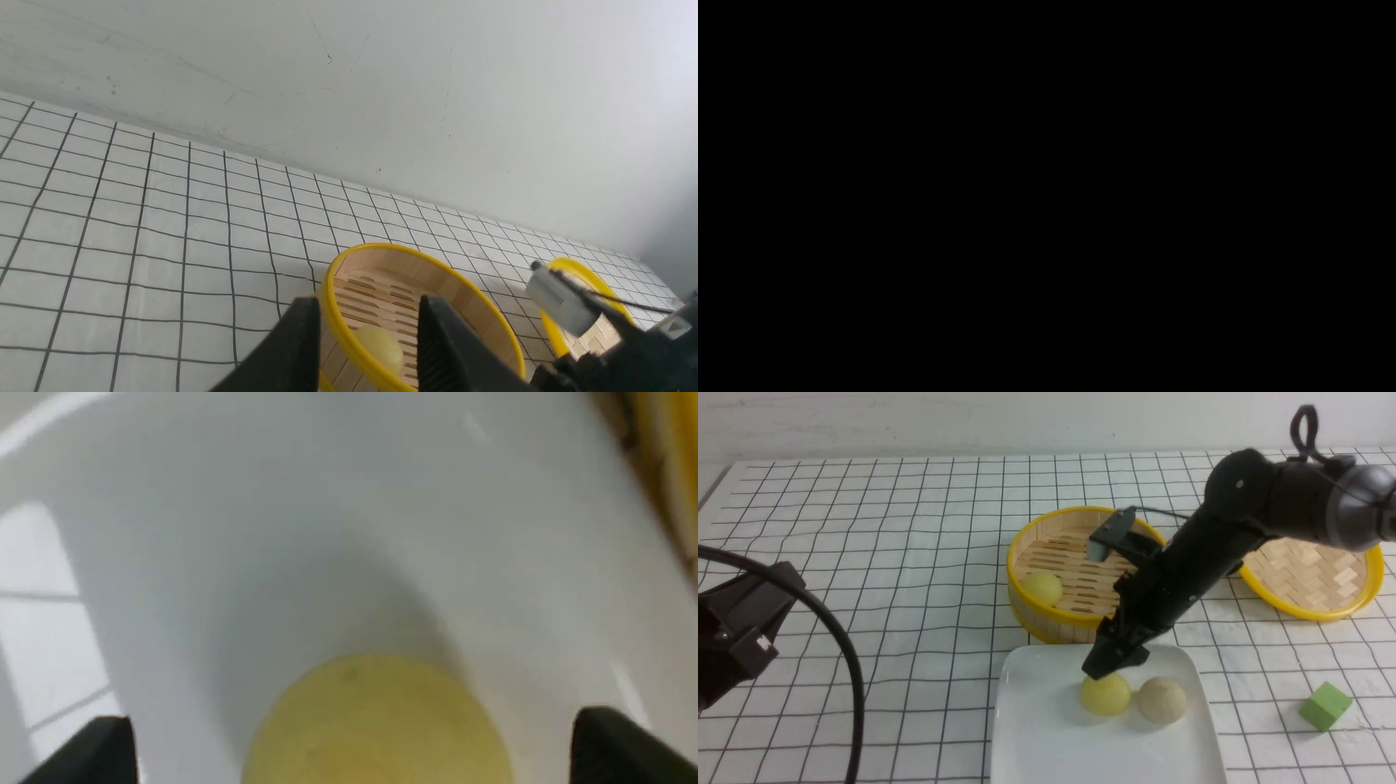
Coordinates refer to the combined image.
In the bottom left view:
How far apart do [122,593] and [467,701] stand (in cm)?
10.2

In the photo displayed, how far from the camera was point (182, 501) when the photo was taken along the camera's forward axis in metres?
0.22

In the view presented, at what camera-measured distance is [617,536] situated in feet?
0.57

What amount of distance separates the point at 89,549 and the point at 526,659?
120 mm

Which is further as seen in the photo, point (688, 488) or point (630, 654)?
point (630, 654)

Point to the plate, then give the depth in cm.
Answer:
(259, 483), 21.4 cm

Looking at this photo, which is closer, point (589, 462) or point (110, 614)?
point (589, 462)

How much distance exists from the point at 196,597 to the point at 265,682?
29 mm

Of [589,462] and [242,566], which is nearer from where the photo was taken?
[589,462]

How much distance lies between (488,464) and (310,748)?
0.07 m

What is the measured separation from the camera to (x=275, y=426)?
8.36 inches

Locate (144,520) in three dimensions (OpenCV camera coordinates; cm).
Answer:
(-5.5, -1.8, 22.5)

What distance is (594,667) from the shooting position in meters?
0.19

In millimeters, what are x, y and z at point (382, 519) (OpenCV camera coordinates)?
(8, -16, 204)

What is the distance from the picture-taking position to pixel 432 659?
202mm

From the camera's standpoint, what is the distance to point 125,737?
0.11m

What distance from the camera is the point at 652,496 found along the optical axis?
17.7cm

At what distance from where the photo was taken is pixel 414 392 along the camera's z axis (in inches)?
7.77
